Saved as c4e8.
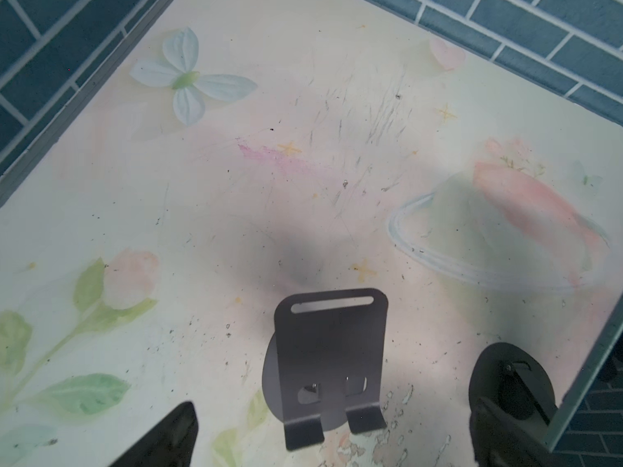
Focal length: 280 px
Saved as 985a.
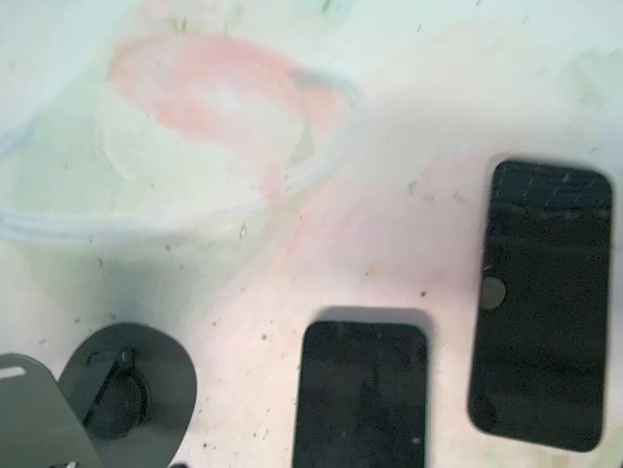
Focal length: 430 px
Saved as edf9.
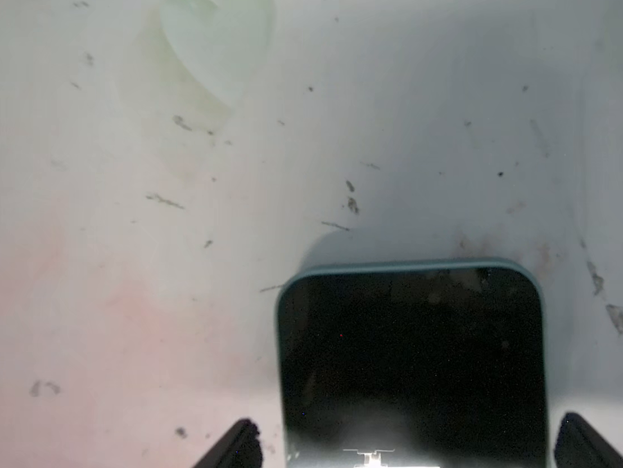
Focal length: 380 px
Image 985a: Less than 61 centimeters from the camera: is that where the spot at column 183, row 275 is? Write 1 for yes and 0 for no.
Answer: 1
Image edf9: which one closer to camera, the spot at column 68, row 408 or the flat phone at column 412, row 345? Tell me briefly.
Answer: Pretty sure it's the flat phone at column 412, row 345.
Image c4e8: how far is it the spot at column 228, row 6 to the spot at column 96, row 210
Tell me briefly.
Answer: About 26.8 centimeters, straight-line.
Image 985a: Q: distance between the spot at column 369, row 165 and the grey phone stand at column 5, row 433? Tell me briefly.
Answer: It comes to 20.9 centimeters.
